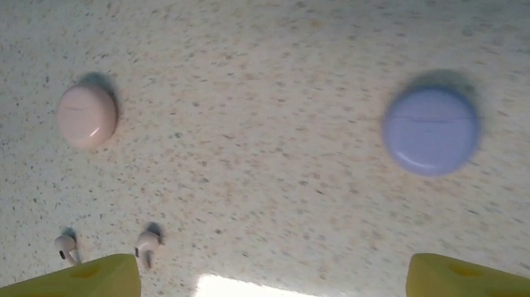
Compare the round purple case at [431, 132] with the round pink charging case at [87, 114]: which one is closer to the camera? the round purple case
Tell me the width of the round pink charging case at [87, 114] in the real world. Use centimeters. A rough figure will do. 5 cm
